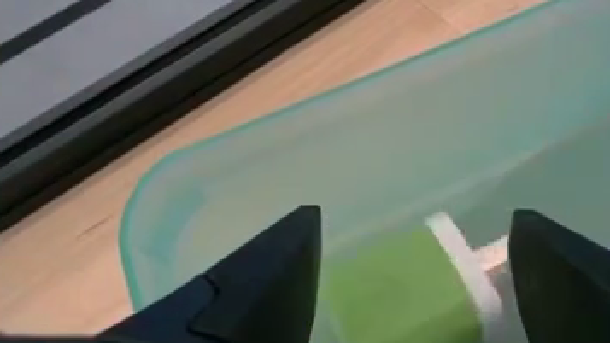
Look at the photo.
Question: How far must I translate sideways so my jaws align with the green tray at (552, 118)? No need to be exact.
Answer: right 2 inches

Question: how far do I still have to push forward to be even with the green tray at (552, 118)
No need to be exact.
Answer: approx. 4 inches

